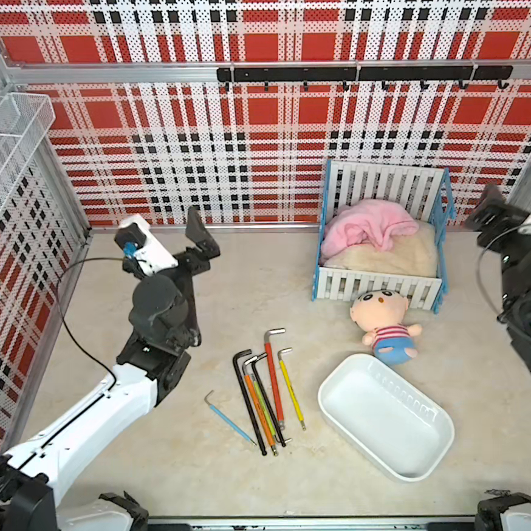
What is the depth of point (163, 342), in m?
0.584
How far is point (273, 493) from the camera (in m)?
0.821
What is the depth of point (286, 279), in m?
1.151
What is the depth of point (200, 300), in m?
1.083
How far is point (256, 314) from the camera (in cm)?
106.0
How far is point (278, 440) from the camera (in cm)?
86.3
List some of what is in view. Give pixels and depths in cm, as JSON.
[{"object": "long black hex key", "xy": [235, 359], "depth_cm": 97.3}, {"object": "blue white toy crib", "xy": [380, 236], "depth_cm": 101.3}, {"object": "cream fluffy blanket", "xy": [414, 252], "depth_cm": 106.3}]
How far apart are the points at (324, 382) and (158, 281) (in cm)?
44.5
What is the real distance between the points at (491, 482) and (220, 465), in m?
0.504
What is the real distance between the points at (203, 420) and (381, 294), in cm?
46.1
